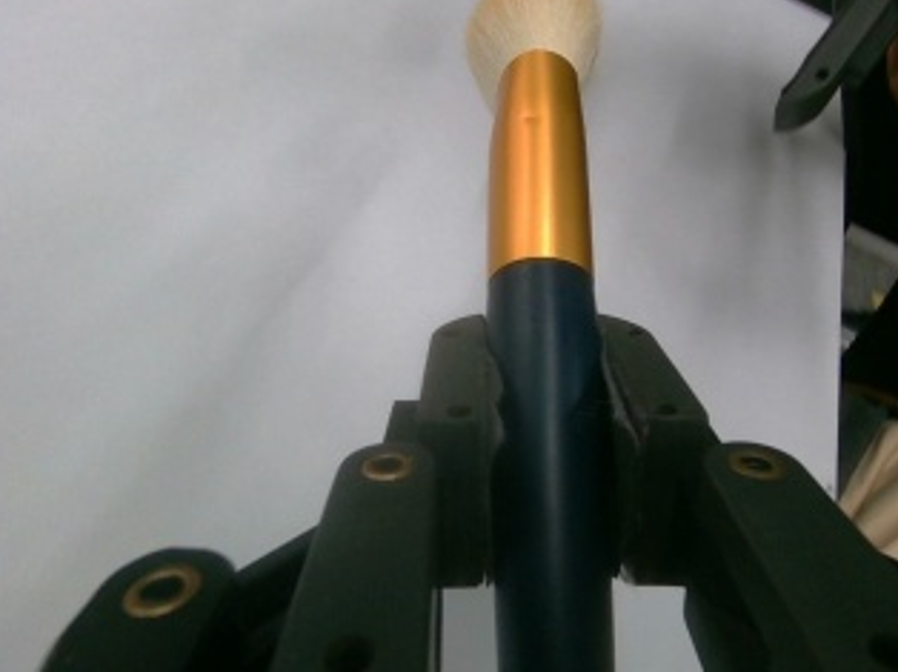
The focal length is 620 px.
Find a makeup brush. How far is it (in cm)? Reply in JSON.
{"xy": [533, 24], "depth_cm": 10.5}
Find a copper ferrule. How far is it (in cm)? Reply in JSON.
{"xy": [539, 147], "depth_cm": 9.4}
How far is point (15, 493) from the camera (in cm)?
13.4
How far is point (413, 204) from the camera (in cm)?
22.3
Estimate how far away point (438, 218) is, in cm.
22.2
